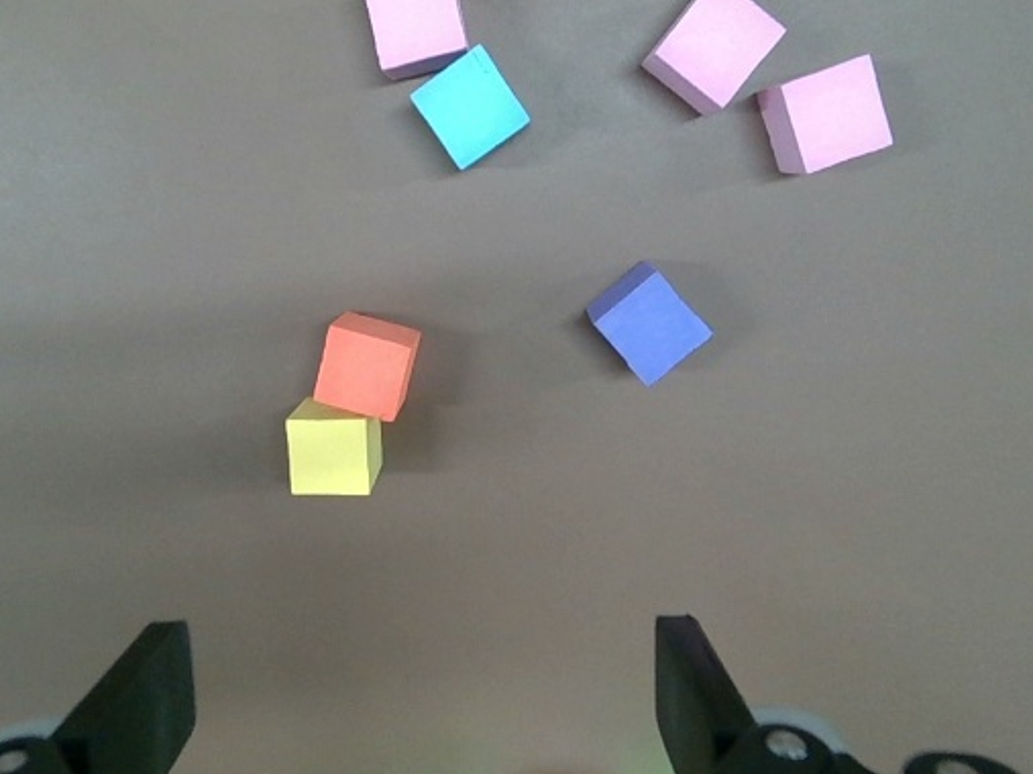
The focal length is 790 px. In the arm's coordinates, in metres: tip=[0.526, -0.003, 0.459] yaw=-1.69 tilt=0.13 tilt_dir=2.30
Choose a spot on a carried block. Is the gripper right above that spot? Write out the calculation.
Carried block: at (642, 318)
Going straight down, the gripper lands at: (508, 294)
Error right in the picture ≈ 0.097 m
Error up in the picture ≈ -0.008 m
Picture right, in the arm's axes = (cos(yaw), sin(yaw)) = (cos(-1.69), sin(-1.69)) = (-0.119, -0.993)
Picture up, in the arm's axes = (-sin(yaw), cos(yaw)) = (0.993, -0.119)
Move = error right × picture right + error up × picture up = 0.097 × (-0.119, -0.993) + (-0.008) × (0.993, -0.119) = (-0.019, -0.095) m
Target = tip + move = (0.526, -0.003) + (-0.019, -0.095) = (0.507, -0.098) m
Distance to move = √((-0.019)² + (-0.095)²) = 0.097 m
Lined up (within 0.02 m)? 0.097 ≥ 0.02, so no
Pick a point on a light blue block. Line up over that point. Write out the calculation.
Light blue block: at (469, 106)
Going straight down, the gripper lands at: (508, 294)
Error right in the picture ≈ -0.022 m
Error up in the picture ≈ 0.137 m
Picture right, in the arm's axes = (cos(yaw), sin(yaw)) = (cos(-1.69), sin(-1.69)) = (-0.119, -0.993)
Picture up, in the arm's axes = (-sin(yaw), cos(yaw)) = (0.993, -0.119)
Move = error right × picture right + error up × picture up = -0.022 × (-0.119, -0.993) + 0.137 × (0.993, -0.119) = (0.139, 0.006) m
Target = tip + move = (0.526, -0.003) + (0.139, 0.006) = (0.665, 0.003) m
Distance to move = √(0.139² + 0.006²) = 0.139 m
Lined up already (within 0.02 m)? 0.139 ≥ 0.02, so no
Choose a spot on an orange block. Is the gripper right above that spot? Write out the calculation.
Orange block: at (365, 365)
Going straight down, the gripper lands at: (508, 294)
Error right in the picture ≈ -0.102 m
Error up in the picture ≈ -0.042 m
Picture right, in the arm's axes = (cos(yaw), sin(yaw)) = (cos(-1.69), sin(-1.69)) = (-0.119, -0.993)
Picture up, in the arm's axes = (-sin(yaw), cos(yaw)) = (0.993, -0.119)
Move = error right × picture right + error up × picture up = -0.102 × (-0.119, -0.993) + (-0.042) × (0.993, -0.119) = (-0.030, 0.106) m
Target = tip + move = (0.526, -0.003) + (-0.030, 0.106) = (0.496, 0.103) m
Distance to move = √((-0.030)² + 0.106²) = 0.110 m
Lined up (within 0.02 m)? 0.110 ≥ 0.02, so no
